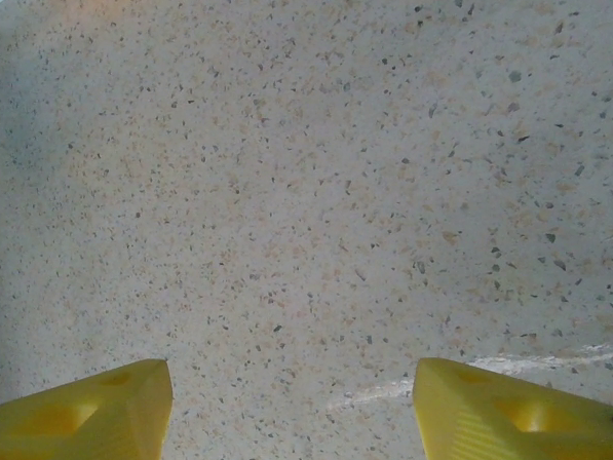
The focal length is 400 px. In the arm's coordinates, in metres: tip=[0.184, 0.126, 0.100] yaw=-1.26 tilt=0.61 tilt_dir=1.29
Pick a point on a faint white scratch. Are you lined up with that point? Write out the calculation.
Faint white scratch: pixel (504, 365)
Going straight down, the gripper lands at: (398, 286)
Offset right in the image ≈ 0.041 m
Offset up in the image ≈ -0.026 m
Image right, in the arm's axes = (cos(yaw), sin(yaw)) = (cos(-1.26), sin(-1.26)) = (0.306, -0.952)
Image up, in the arm's axes = (-sin(yaw), cos(yaw)) = (0.952, 0.306)
Move = offset right × image right + offset up × image up = 0.041 × (0.306, -0.952) + (-0.026) × (0.952, 0.306) = (-0.012, -0.047) m
New position = tip + move = (0.184, 0.126) + (-0.012, -0.047) = (0.172, 0.079) m
Distance to move = √((-0.012)² + (-0.047)²) = 0.049 m
Lined up (within 0.02 m)? 0.049 ≥ 0.02, so no
